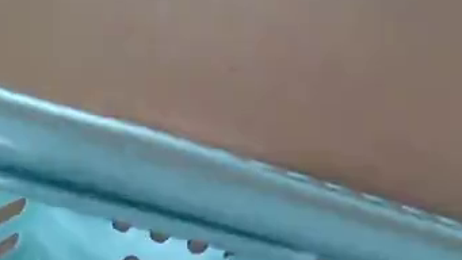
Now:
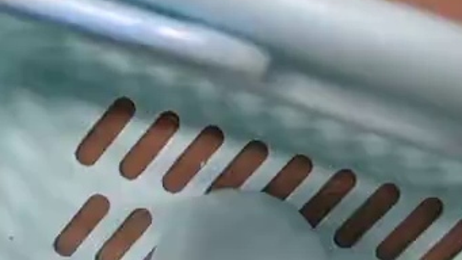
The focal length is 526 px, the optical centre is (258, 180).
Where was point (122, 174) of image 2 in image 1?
[152, 238]
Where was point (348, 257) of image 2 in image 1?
out of view
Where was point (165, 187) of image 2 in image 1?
[190, 249]
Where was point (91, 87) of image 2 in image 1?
hidden
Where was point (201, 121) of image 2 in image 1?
hidden
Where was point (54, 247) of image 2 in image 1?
out of view
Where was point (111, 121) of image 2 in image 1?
hidden
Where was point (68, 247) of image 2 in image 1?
out of view
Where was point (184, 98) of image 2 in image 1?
hidden
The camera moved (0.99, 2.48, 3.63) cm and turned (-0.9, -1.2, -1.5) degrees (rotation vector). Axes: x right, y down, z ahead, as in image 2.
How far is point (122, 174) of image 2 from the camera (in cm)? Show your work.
In image 1: (152, 238)
Lens distortion: small
With the camera's turn undone = (152, 238) rotated by (0.9, 1.2, 1.5) degrees = (162, 227)
Shift in y = 227 - 174 = 53 px
Pixels from centre = 227 - 180 = 47 px
Depth = (focal length * move down - pixels from centre * move ahead) / shift = (526 * 2.48 - 47 * 3.63) / 53 = (1304.48 - 170.61) / 53 = 1133.87 / 53 = 21.4 cm
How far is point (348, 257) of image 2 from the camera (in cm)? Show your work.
In image 1: out of view, so can't triangulate
Depth by eye ≈ 21.6 cm
